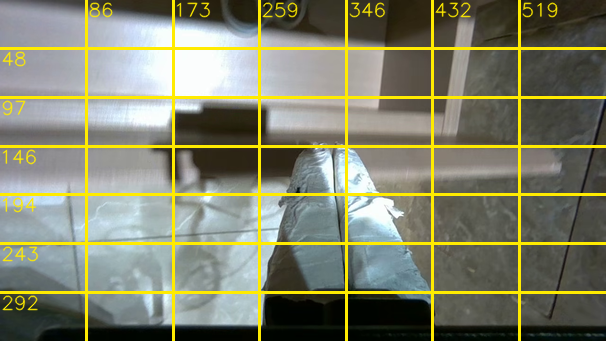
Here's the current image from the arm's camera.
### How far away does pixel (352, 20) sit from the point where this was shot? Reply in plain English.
About 35.1 centimetres.

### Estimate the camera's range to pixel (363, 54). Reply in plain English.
Roughly 35.8 centimetres from the viewpoint.

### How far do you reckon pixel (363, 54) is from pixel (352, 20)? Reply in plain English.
About 4.0 centimetres.

